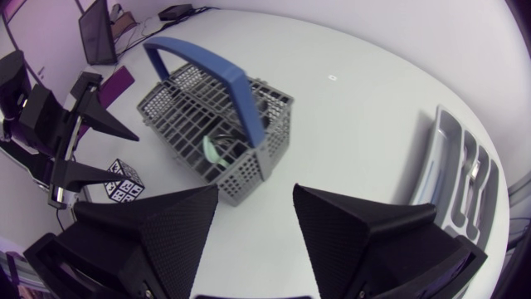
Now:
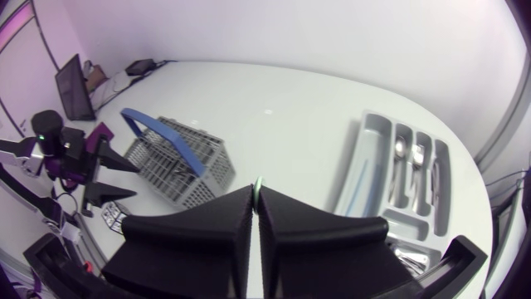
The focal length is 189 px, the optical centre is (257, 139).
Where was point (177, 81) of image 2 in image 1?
[219, 28]
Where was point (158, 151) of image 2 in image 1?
[188, 101]
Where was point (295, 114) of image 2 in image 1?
[363, 87]
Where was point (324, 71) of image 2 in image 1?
[390, 49]
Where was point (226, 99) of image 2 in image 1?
[279, 53]
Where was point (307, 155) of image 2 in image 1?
[376, 141]
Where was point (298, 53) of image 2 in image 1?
[365, 22]
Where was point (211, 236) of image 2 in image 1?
on the gripper
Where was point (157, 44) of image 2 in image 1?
out of view
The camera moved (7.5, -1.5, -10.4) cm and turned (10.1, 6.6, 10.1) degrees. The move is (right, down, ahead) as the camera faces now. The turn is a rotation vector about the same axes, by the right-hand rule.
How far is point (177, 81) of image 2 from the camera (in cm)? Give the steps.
Match in image 1: (219, 28)
Lens distortion: too large to triangulate
Depth ≈ 78.4 cm
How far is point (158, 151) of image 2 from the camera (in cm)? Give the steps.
Match in image 1: (188, 101)
Lens distortion: too large to triangulate
Depth ≈ 35.1 cm
